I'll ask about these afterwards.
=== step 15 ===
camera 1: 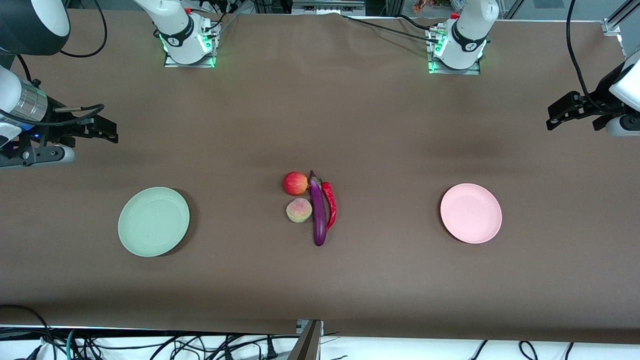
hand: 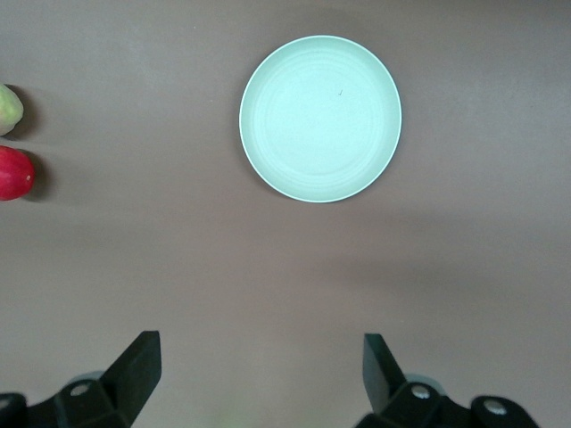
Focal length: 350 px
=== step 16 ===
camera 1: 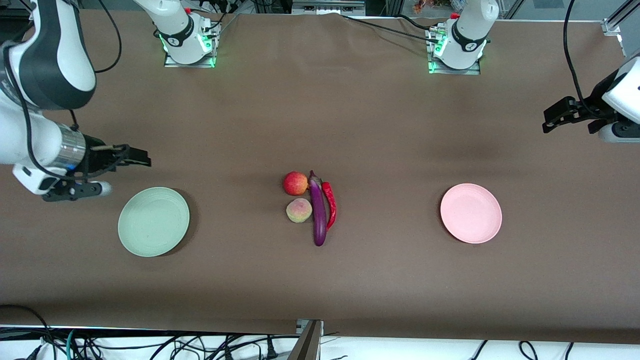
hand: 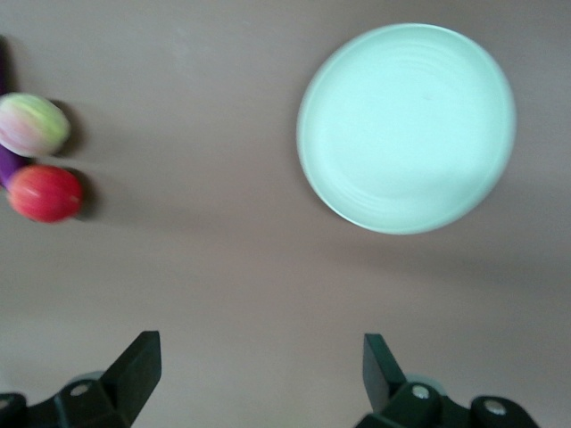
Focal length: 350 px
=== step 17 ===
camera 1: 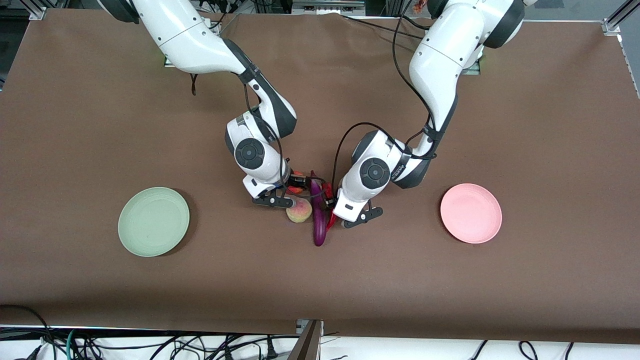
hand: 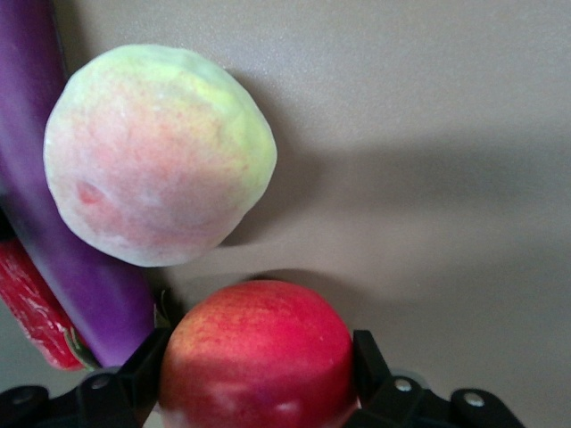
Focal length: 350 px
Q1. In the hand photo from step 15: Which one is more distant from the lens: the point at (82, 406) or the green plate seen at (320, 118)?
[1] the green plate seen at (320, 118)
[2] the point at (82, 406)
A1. [1] the green plate seen at (320, 118)

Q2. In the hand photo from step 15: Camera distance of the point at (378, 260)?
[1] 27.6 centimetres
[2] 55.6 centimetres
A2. [2] 55.6 centimetres

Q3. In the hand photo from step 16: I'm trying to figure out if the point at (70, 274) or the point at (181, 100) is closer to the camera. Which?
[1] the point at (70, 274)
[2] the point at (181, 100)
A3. [2] the point at (181, 100)

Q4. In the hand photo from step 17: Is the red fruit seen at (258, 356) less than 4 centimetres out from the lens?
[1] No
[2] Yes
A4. [1] No

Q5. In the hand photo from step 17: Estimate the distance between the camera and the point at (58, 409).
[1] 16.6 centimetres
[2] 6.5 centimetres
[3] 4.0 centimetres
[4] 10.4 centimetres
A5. [4] 10.4 centimetres

